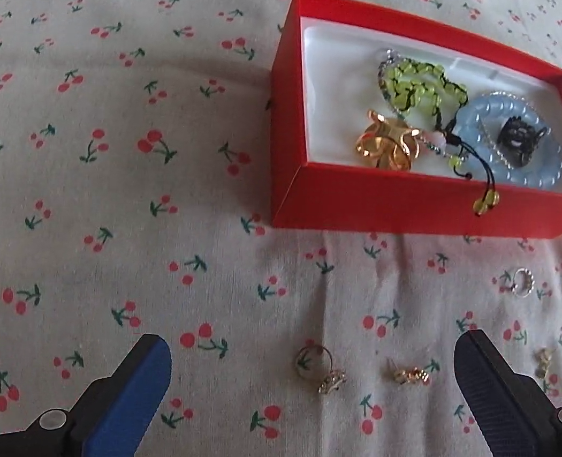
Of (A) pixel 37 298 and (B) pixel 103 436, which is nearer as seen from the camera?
(B) pixel 103 436

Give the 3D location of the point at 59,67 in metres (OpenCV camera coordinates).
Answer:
(-0.123, -0.086, 0.178)

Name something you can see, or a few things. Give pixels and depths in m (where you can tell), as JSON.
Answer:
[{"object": "red box", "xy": [422, 204], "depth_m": 0.153}, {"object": "blue bracelet", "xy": [545, 172]}]

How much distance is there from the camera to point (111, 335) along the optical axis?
14.4 centimetres

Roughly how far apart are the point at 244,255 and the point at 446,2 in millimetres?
239

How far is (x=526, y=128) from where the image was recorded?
172 mm

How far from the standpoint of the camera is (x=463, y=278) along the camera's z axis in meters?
0.183

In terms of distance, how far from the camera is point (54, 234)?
5.95 inches

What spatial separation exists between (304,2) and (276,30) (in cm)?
5.3

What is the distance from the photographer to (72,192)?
0.158m

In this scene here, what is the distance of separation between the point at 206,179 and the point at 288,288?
0.060 metres

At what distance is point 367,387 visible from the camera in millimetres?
157

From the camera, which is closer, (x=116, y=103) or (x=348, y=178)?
(x=348, y=178)

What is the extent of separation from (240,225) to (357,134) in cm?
6.3

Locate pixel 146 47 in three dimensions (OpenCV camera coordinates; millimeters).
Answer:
(-75, -97, 190)

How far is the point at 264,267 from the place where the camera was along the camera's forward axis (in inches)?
6.51

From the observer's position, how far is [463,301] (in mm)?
179
